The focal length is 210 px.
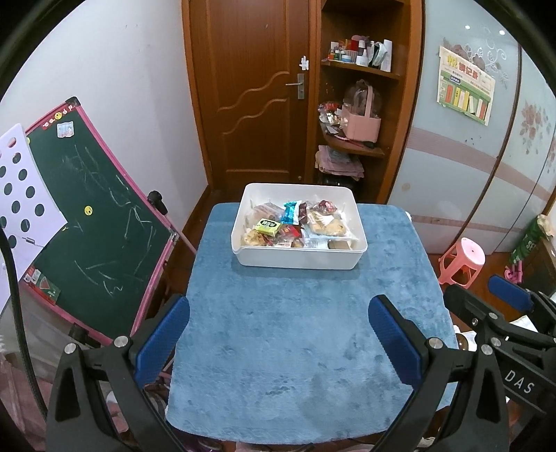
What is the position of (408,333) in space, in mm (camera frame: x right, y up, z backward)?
(55, -41, -70)

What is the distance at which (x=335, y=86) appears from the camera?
3.666 ft

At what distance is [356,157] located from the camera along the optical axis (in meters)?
1.279

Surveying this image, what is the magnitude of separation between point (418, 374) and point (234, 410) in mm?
385

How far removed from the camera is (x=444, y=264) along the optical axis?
1182 mm

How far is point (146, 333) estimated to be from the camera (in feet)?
0.235

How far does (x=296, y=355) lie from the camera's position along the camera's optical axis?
37.2 cm

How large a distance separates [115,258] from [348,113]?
1177 mm

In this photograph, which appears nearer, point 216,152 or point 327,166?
point 327,166

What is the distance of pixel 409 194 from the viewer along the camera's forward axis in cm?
99.3

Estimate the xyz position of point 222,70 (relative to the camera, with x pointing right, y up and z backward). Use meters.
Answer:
(-0.365, 1.131, -1.105)

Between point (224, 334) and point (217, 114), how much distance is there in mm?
1504

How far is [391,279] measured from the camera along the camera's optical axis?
0.479 metres

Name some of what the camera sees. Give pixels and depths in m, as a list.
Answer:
- blue plush table cover (299,334): 0.403 m
- yellow-green packet (268,226): 0.508 m
- bright blue wrapper (290,212): 0.551 m
- shallow white plastic bin (299,259): 0.476 m

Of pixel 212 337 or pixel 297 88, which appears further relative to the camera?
pixel 297 88

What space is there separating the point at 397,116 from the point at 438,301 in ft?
2.469

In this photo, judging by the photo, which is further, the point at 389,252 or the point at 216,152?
the point at 216,152

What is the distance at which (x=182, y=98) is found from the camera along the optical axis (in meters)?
1.134
